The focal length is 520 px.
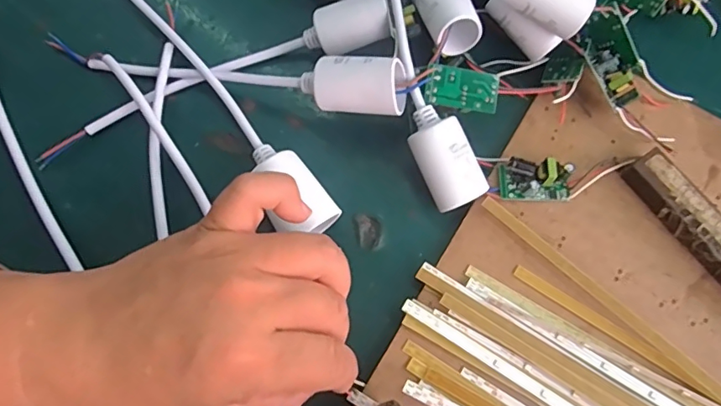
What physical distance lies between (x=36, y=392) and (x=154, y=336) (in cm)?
4.6

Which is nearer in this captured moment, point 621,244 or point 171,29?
point 621,244

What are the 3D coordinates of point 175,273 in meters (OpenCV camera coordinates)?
(-0.069, 0.026, 0.202)

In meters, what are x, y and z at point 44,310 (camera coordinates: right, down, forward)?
(-0.116, 0.040, 0.202)

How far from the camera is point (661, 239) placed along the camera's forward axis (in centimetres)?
26.8

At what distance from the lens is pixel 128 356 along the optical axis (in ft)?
0.623

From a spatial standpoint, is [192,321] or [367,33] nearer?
[192,321]

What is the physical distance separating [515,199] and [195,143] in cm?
17.9

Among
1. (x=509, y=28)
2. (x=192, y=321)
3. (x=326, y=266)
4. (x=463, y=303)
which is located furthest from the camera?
(x=509, y=28)

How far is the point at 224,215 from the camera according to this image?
0.705ft

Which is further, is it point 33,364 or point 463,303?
point 463,303

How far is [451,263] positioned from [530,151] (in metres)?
0.078

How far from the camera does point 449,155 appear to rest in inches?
10.07

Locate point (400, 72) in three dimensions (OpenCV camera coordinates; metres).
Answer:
(0.021, -0.066, 0.263)

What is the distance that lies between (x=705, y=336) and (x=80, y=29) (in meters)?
0.386

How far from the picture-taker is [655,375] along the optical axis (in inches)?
9.61

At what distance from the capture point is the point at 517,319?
253 millimetres

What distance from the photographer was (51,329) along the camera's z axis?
0.646ft

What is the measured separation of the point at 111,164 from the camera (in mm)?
293

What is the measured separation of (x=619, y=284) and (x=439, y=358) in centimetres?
10.2

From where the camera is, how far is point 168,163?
0.284 metres

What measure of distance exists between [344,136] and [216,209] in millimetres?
100

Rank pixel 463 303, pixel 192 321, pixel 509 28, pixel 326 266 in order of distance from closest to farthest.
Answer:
pixel 192 321
pixel 326 266
pixel 463 303
pixel 509 28
